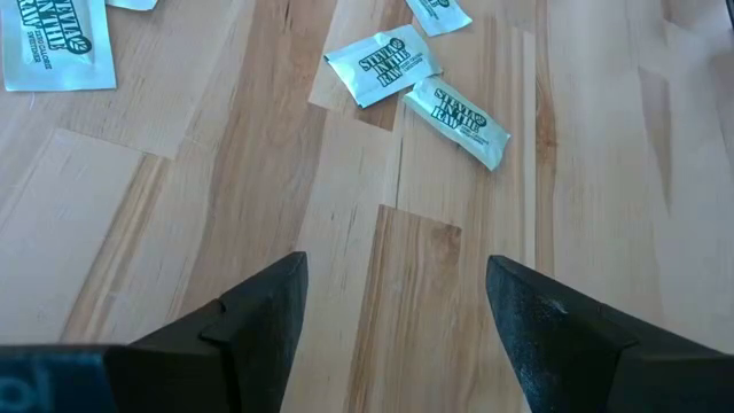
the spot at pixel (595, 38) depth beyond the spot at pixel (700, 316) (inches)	1.9
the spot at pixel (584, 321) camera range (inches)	2.7
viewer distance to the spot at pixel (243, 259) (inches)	5.9
